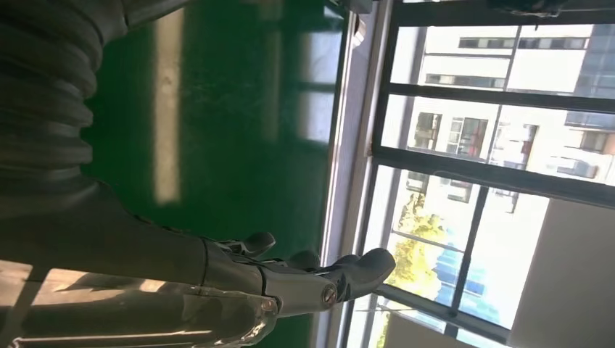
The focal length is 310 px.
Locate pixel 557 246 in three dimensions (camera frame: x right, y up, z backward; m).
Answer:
(1.495, -0.410, -1.841)

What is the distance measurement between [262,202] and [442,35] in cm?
227.8

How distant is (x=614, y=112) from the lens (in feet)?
6.023

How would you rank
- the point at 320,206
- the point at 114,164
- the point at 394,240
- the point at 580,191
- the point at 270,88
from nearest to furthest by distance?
the point at 114,164 < the point at 270,88 < the point at 320,206 < the point at 580,191 < the point at 394,240

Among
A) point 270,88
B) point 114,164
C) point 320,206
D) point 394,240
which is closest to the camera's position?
point 114,164

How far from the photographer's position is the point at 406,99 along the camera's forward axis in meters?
2.418

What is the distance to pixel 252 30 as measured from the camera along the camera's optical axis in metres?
0.455

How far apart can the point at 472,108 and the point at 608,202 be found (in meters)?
0.942

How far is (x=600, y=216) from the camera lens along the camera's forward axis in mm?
1754

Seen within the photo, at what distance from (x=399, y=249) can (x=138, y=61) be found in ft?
8.318

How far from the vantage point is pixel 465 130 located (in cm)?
223.2

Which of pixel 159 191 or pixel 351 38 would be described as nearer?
pixel 159 191

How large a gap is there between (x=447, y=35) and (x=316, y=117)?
2084 millimetres

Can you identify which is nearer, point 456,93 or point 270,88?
point 270,88

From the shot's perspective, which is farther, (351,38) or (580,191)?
(580,191)

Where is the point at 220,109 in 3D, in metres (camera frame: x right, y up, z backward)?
(-0.119, 0.095, -0.434)

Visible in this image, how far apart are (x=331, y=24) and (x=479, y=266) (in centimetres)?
222.4

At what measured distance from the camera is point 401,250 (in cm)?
256.5

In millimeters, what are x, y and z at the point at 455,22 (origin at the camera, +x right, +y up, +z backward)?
(1006, 1046, -2085)

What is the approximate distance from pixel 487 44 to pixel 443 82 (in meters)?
0.358

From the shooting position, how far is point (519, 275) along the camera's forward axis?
212.5cm

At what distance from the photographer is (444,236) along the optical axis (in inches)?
93.81

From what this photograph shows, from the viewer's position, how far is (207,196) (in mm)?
446
